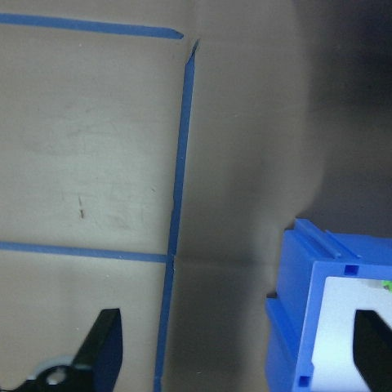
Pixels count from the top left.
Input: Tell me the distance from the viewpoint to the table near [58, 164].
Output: ~40.2 cm
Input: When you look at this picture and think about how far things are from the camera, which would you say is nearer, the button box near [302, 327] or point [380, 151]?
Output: the button box near [302, 327]
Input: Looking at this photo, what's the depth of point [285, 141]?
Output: ~39.7 cm
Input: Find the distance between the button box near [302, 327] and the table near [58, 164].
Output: ~28.8 cm
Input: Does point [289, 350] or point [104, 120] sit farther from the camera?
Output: point [104, 120]
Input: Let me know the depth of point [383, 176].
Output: ~40.5 cm
